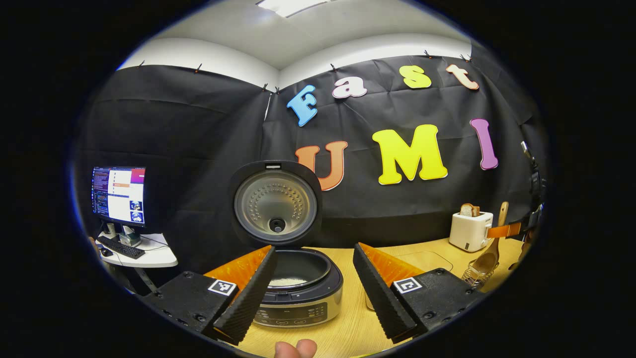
Operator: Looking at this photo, what's the depth of point x=222, y=95?
Robot: 77.5 cm
Operator: Q: distance between point x=210, y=90 and point x=404, y=280?
Robot: 122.4 cm
Operator: Between point x=354, y=231 and point x=227, y=231, what's the distance?
Robot: 72.0 cm
Operator: Range to point x=228, y=269?
Robot: 8.7 cm
